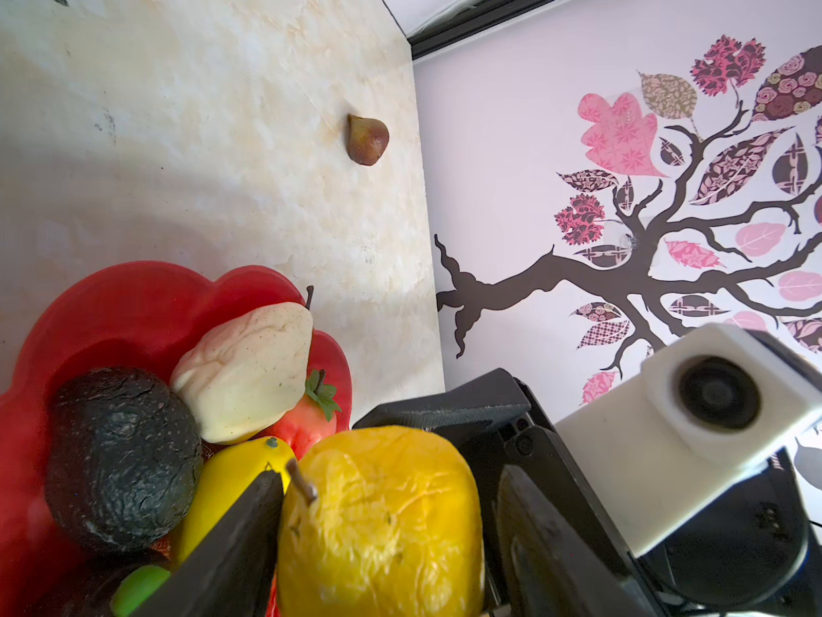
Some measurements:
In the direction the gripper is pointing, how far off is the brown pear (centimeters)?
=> ~38 centimetres
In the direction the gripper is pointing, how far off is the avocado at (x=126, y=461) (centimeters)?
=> ~4 centimetres
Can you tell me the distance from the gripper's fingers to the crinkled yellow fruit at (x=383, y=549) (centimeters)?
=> ~2 centimetres
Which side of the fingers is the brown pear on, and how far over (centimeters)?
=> left: 2 centimetres
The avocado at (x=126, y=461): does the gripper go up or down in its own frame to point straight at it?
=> down
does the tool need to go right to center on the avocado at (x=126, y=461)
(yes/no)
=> no
